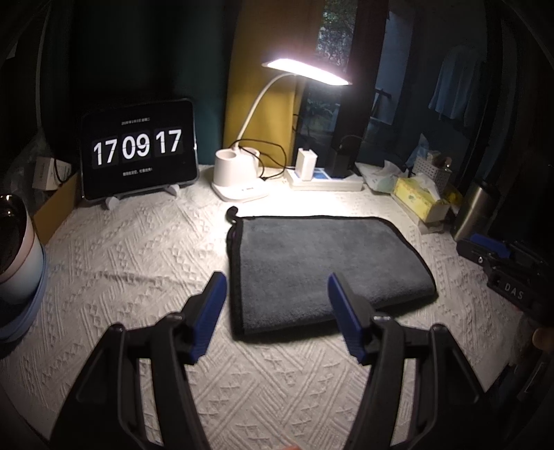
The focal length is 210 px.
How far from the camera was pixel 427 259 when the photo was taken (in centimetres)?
32.6

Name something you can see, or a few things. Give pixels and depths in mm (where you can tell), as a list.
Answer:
- lit desk lamp (239,177): 406 mm
- tablet clock (139,149): 333 mm
- pale cup (17,263)
- dark grey towel (322,263): 283 mm
- power strip (325,180): 466 mm

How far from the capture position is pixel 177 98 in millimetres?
351

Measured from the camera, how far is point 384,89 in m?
1.841

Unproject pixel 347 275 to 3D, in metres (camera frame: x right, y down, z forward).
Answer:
(0.096, 0.069, 0.268)

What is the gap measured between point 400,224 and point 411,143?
198.5 cm

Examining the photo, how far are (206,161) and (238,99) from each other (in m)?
0.171

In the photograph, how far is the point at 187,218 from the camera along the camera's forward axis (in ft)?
1.069

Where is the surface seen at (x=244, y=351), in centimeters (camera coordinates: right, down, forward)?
(-3.1, 12.8, 18.3)

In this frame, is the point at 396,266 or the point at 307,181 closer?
the point at 396,266

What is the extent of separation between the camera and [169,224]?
0.308m

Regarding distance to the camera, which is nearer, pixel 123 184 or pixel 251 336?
pixel 251 336

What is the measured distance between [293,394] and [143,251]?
0.851ft

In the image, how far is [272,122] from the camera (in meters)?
0.407

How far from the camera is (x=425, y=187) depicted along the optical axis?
1.285 feet

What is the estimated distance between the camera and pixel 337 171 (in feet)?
1.540

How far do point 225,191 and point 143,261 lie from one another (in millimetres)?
206

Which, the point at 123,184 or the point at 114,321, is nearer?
the point at 114,321
